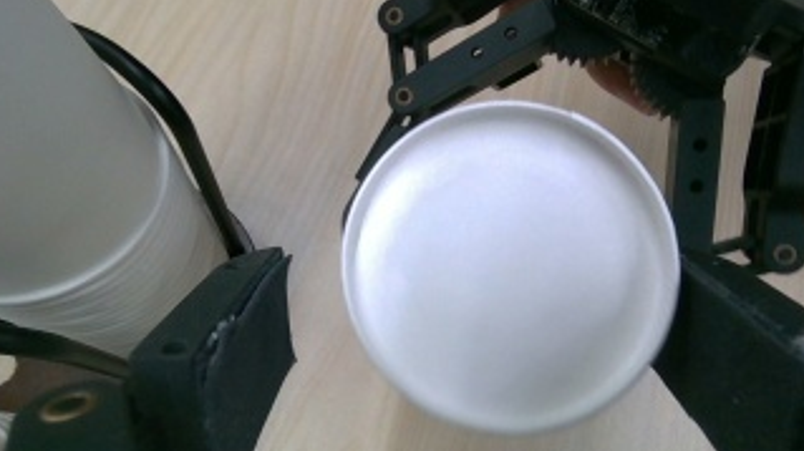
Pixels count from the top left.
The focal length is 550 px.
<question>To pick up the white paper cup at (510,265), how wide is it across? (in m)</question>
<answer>I'd put it at 0.053 meters.</answer>
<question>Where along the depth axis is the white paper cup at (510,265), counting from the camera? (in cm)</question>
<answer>Roughly 8.8 centimeters.</answer>
